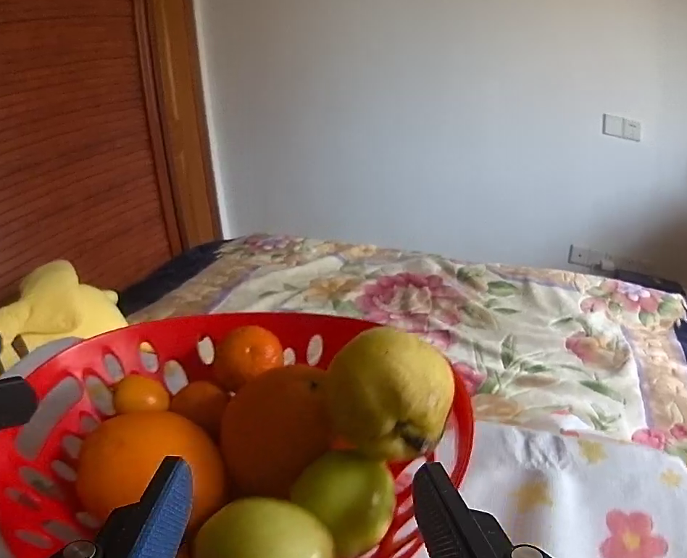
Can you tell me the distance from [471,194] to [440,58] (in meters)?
0.611

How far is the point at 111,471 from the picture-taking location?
17.8 centimetres

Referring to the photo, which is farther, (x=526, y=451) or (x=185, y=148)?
(x=185, y=148)

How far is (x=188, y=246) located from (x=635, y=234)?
1.801 metres

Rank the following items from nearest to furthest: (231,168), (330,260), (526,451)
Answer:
(526,451) → (330,260) → (231,168)

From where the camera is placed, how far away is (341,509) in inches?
6.59

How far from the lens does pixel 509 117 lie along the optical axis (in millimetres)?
1694

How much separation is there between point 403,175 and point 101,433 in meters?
1.906

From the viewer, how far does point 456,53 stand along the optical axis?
165.2 centimetres

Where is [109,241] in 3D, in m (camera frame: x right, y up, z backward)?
(-0.591, 0.113, -1.026)

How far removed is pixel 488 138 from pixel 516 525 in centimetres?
178.5

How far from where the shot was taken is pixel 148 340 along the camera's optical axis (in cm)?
28.3

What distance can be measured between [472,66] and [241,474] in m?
1.850

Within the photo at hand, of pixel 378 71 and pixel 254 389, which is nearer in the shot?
pixel 254 389

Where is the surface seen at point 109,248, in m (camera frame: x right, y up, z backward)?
(-0.591, 0.094, -1.026)

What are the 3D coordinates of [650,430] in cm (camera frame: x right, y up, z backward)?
(56.1, -24.1, -62.9)

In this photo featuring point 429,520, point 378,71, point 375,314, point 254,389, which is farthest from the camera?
point 378,71

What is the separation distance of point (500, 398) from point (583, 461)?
48.6 centimetres

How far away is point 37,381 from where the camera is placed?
213 millimetres

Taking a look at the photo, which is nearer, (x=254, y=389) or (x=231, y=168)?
(x=254, y=389)

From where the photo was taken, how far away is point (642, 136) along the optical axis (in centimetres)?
149.0

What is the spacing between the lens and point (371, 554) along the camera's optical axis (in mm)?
166

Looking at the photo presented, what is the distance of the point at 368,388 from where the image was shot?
17.8 cm
